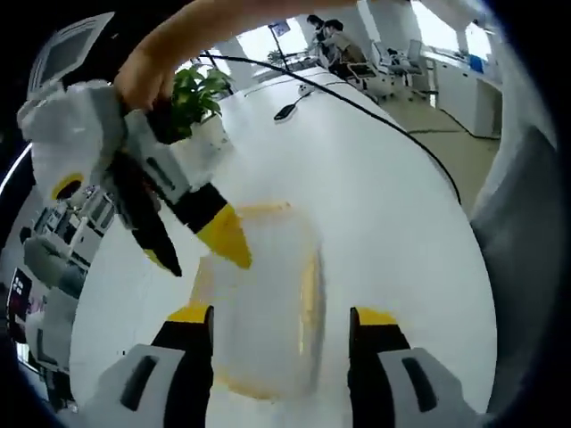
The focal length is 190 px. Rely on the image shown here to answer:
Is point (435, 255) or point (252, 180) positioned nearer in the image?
point (435, 255)

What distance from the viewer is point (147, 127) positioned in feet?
0.238

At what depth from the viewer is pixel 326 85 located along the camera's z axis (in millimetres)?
669

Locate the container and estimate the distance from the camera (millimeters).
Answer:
(263, 304), 204 millimeters

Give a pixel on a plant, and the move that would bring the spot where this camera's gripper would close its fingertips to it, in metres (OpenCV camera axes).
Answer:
[198,89], offset (-0.237, -0.419, 0.273)

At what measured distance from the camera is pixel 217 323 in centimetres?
20.3

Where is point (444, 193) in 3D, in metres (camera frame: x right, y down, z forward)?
(0.235, -0.038, 0.198)

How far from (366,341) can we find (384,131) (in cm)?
39.5

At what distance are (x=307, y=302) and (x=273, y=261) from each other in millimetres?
70

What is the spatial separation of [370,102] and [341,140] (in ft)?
0.794

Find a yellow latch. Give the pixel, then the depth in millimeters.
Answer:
[309,300], 191 millimeters

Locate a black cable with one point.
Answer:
[376,116]

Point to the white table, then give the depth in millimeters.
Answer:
[393, 223], 208 millimeters

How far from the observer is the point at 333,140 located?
0.359 metres

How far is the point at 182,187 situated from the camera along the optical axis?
0.288 ft

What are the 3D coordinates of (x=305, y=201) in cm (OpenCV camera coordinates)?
(3.3, -2.7, 27.9)

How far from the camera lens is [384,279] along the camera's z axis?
0.571 feet

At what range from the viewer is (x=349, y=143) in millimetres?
336

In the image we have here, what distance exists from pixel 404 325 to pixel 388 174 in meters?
0.218

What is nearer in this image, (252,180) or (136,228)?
(136,228)

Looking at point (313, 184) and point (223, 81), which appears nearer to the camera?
point (313, 184)

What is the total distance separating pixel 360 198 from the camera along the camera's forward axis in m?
0.249
